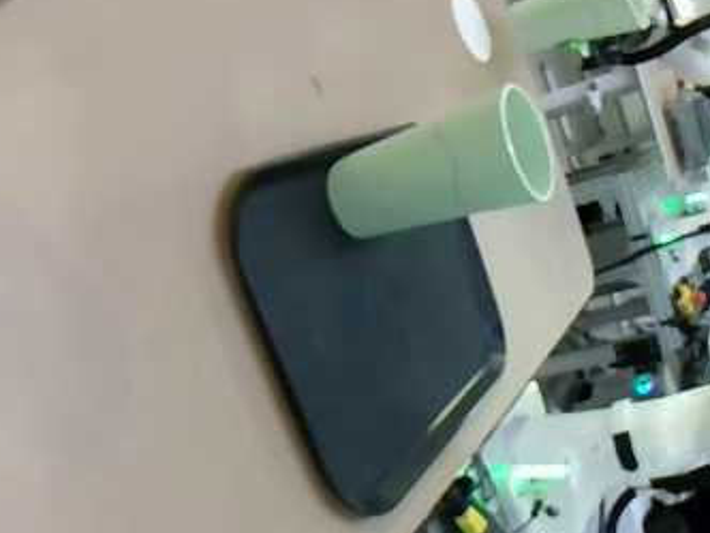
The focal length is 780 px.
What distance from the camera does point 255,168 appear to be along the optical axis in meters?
0.529

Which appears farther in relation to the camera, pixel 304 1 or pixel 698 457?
pixel 698 457

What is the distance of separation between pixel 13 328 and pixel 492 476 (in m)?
0.771

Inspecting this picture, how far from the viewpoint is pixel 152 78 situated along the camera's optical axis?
476mm

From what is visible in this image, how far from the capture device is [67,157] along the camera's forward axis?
16.10 inches

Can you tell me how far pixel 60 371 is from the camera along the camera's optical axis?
375mm

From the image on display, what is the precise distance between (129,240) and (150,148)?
6.3 centimetres

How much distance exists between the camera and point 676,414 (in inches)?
37.78

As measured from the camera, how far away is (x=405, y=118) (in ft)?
2.445

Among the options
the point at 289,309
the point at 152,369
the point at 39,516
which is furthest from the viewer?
the point at 289,309

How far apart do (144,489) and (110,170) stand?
0.178 m

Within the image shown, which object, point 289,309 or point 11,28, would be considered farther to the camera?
point 289,309

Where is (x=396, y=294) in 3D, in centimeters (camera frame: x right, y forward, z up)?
(3.5, 65.5, -2.3)

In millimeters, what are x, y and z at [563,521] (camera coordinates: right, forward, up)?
(291, 1043, -364)

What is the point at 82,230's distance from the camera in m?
0.408

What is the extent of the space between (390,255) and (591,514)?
611mm

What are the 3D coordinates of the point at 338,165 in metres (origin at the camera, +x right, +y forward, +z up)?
(-0.014, 0.607, 0.078)

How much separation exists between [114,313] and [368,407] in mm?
234

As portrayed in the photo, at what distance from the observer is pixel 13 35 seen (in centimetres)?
39.1

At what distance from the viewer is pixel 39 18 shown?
0.408 meters

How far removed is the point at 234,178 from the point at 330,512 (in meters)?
0.235

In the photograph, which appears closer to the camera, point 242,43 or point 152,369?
point 152,369

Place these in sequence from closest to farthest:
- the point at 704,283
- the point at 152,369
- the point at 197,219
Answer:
the point at 152,369 < the point at 197,219 < the point at 704,283
